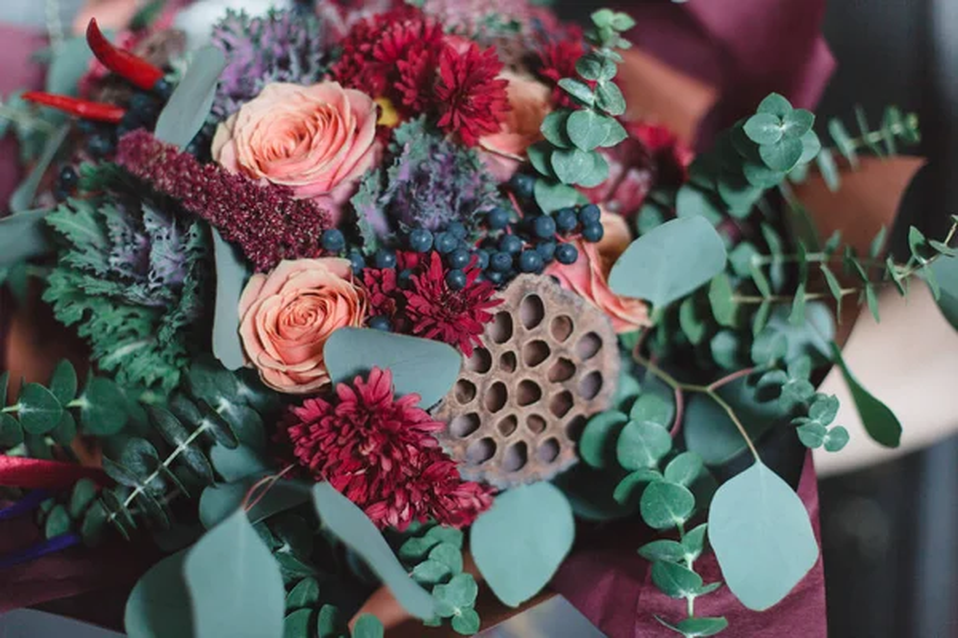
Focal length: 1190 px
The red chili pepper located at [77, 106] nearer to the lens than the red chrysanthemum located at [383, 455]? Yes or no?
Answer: no
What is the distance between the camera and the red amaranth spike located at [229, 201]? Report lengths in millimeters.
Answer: I'd say 461 mm.
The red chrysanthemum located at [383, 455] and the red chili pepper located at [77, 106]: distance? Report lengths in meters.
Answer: Looks like 0.226 m.
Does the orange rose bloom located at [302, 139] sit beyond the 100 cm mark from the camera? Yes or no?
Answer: no
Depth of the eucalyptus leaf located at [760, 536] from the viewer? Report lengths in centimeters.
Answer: Depth: 46.3 cm.
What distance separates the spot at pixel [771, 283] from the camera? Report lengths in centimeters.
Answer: That's 54.4 cm.
